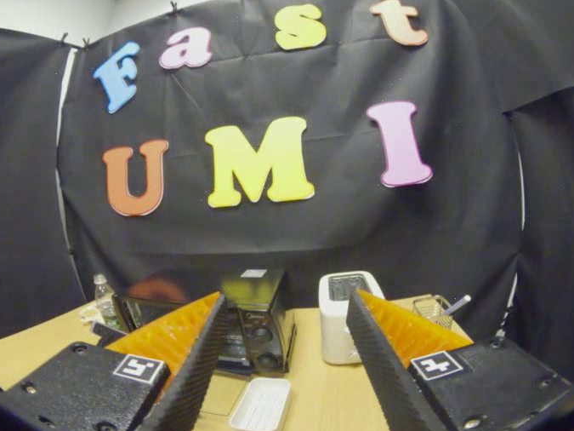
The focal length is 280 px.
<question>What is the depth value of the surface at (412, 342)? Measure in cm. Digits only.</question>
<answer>9.3</answer>
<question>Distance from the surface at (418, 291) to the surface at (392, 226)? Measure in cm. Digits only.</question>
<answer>28.4</answer>
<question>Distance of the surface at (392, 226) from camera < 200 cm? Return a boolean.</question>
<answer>True</answer>
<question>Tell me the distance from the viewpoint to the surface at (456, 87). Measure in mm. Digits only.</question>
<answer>726</answer>
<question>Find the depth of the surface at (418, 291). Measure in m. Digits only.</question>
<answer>0.829</answer>
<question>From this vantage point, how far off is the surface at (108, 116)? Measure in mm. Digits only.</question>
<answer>844</answer>
